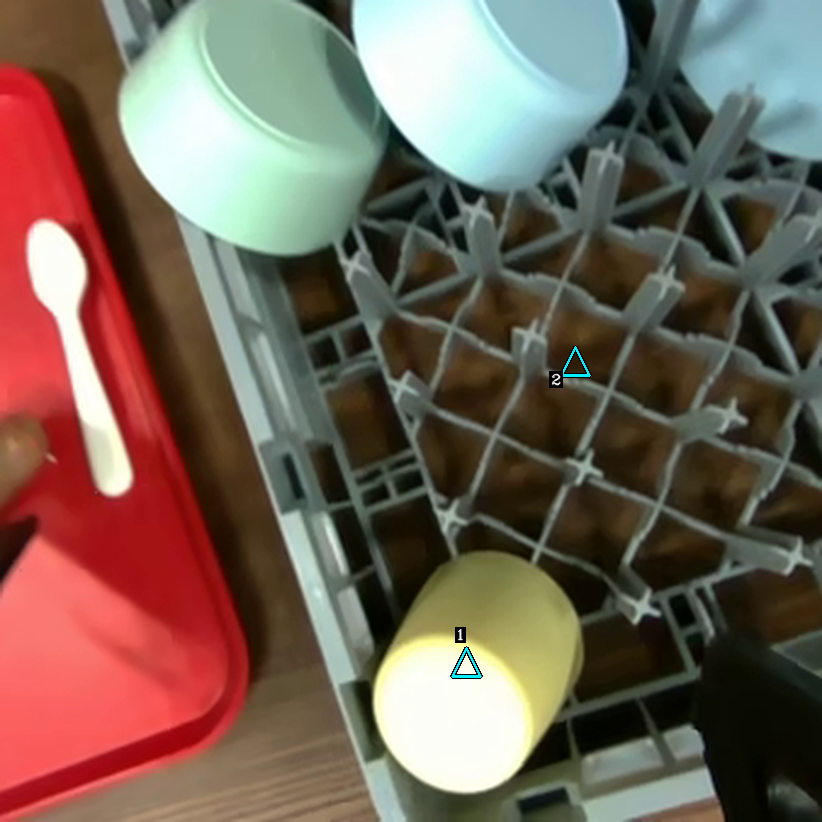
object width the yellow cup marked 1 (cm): 6.5
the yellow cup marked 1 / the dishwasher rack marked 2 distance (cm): 16.0
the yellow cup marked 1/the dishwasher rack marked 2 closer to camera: yellow cup
